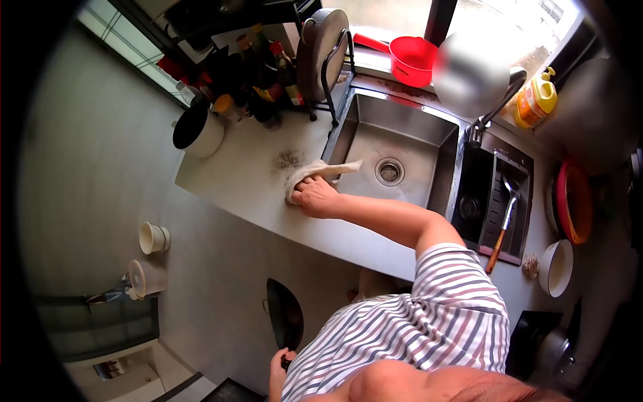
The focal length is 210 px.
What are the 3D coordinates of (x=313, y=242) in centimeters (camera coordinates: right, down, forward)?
(-4.8, 10.9, 53.8)

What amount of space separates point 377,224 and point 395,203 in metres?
0.059

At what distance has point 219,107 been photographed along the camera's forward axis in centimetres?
57.0

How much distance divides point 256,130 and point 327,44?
0.366 meters

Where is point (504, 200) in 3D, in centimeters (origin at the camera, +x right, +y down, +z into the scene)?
(64.3, -0.4, 56.9)

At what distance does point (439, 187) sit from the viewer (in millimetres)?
623

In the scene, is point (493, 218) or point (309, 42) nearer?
point (309, 42)

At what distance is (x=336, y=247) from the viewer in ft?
1.715

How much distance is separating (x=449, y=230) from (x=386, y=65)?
56.8 cm

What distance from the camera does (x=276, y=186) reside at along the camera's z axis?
585mm

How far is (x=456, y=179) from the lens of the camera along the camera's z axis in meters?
0.524

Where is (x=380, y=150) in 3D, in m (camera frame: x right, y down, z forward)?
(0.187, -0.196, 0.766)

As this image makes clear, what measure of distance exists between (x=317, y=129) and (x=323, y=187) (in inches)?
9.41

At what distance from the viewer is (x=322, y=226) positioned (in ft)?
1.730

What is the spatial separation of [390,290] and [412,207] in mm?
351

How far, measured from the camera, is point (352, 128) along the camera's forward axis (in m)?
0.722

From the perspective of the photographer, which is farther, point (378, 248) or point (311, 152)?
point (311, 152)

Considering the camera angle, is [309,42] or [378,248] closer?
[309,42]

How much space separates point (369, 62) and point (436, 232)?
0.602 meters

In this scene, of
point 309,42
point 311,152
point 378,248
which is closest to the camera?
point 309,42

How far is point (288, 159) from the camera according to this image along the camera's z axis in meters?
0.598

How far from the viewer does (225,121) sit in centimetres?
64.4

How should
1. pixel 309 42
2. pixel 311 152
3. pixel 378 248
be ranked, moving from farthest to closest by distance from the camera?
1. pixel 311 152
2. pixel 378 248
3. pixel 309 42
